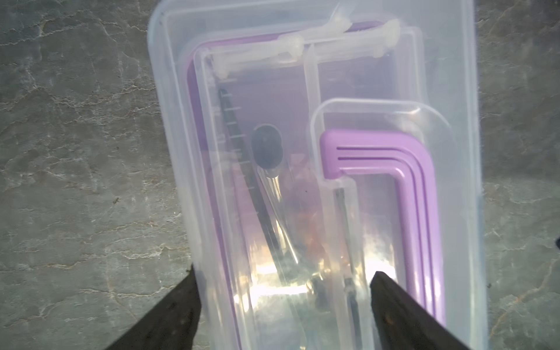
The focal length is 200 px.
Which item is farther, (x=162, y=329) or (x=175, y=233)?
(x=175, y=233)

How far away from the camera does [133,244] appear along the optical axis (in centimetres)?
20.1

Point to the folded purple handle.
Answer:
[409,187]

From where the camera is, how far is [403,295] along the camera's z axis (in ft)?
0.251

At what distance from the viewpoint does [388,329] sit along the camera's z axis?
0.081m

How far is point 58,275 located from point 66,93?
0.555 ft

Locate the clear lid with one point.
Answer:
(448, 61)

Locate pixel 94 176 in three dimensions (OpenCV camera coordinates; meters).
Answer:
(-0.183, 0.004, 0.192)

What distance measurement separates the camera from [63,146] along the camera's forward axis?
187 millimetres

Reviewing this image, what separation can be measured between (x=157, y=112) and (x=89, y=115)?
6.2 centimetres

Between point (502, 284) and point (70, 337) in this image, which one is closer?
point (70, 337)

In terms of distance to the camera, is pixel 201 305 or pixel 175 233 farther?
pixel 175 233

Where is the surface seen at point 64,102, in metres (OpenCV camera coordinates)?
(-0.203, -0.062, 0.183)

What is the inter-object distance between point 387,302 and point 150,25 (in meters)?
0.267

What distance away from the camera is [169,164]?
19.7 centimetres

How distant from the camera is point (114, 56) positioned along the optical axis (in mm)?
184

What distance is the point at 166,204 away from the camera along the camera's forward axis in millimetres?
201

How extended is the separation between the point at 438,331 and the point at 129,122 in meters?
0.252

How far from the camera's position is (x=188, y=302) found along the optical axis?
8.2cm
